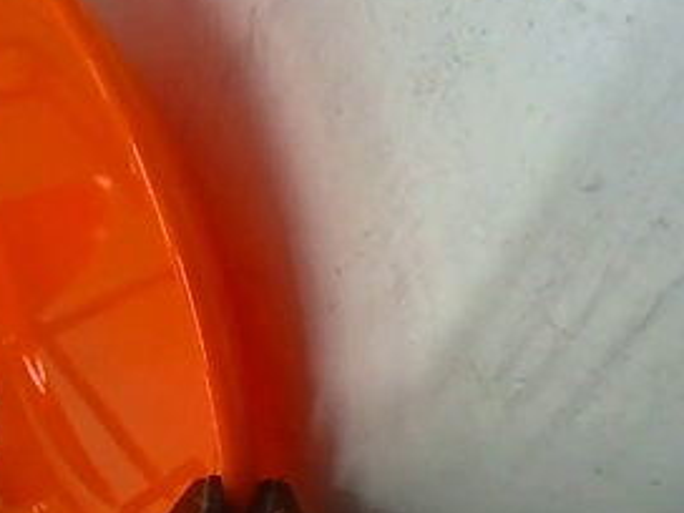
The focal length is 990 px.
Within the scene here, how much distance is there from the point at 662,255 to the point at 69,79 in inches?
4.72

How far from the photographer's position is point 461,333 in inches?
4.48

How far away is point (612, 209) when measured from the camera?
9.4 cm

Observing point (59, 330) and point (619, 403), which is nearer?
point (619, 403)

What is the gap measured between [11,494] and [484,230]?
162 millimetres

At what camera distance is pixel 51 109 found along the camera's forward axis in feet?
0.615

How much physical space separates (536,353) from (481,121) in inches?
0.98

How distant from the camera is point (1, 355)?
0.746ft

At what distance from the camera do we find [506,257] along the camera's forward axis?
0.106m

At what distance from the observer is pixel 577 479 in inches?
3.99

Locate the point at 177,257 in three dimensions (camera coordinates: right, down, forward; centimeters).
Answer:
(-2.2, 0.0, 13.2)

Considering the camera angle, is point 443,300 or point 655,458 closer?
point 655,458

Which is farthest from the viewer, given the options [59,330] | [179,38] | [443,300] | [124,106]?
[59,330]

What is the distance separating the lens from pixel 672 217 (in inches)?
3.51

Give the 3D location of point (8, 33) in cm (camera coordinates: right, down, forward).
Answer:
(-6.2, -4.1, 18.7)

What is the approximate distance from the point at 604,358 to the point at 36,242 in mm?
144

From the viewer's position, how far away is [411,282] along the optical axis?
12.0cm

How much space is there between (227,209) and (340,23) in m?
0.041

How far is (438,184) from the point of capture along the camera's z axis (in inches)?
4.50

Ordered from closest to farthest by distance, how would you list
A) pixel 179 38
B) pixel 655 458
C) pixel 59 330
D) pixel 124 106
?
pixel 655 458 < pixel 124 106 < pixel 179 38 < pixel 59 330

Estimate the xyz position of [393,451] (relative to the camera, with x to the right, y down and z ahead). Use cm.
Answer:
(0.7, 2.5, 12.7)

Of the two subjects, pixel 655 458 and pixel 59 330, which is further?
pixel 59 330

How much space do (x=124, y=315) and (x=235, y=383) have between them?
57mm
